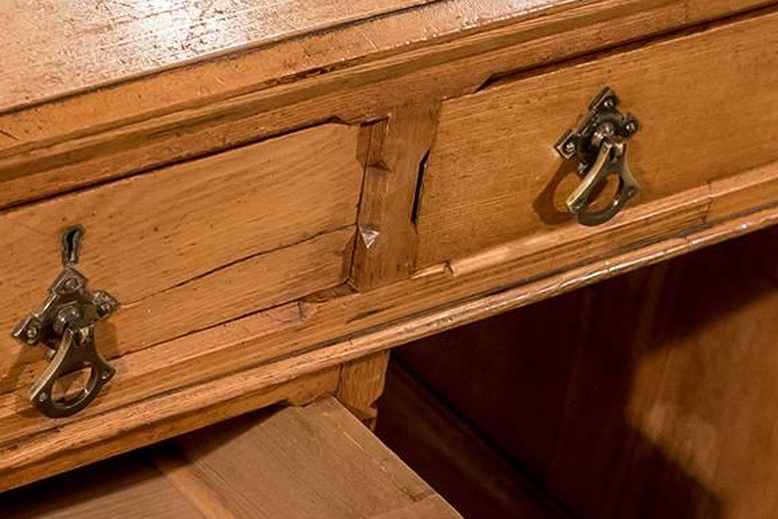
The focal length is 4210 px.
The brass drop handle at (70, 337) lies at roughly 202.8 cm from the camera.
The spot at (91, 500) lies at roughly 225.3 cm from the camera.
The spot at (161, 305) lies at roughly 207.5 cm from the camera.
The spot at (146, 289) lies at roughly 206.1 cm from the camera.
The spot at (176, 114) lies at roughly 199.5 cm from the camera.
